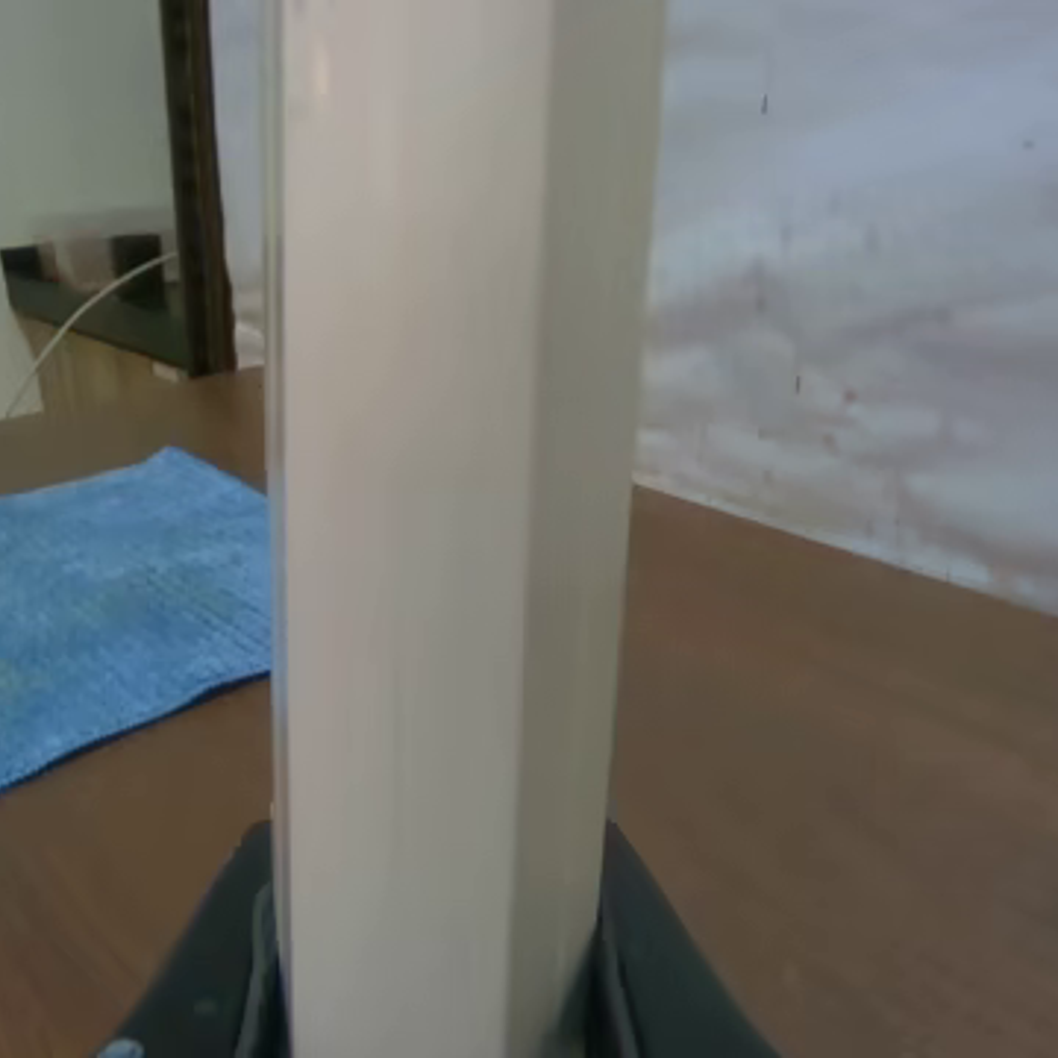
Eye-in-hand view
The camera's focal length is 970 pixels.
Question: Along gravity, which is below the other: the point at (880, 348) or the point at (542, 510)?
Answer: It's the point at (880, 348).

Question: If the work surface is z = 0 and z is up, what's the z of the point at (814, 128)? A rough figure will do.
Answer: It's 20 cm up.

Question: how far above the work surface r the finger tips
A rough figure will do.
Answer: The drop is 15 cm.

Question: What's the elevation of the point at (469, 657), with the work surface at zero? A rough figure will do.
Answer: It's 18 cm up.

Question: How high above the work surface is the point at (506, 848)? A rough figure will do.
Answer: It's 17 cm up.

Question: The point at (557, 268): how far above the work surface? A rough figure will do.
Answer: Its height is 21 cm.

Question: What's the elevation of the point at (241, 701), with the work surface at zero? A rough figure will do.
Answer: It's 0 cm up.

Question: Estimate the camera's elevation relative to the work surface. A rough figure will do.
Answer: The camera is at 22 cm.

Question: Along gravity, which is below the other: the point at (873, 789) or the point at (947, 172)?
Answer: The point at (873, 789) is lower.

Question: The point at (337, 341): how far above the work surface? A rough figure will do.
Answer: Its height is 20 cm.

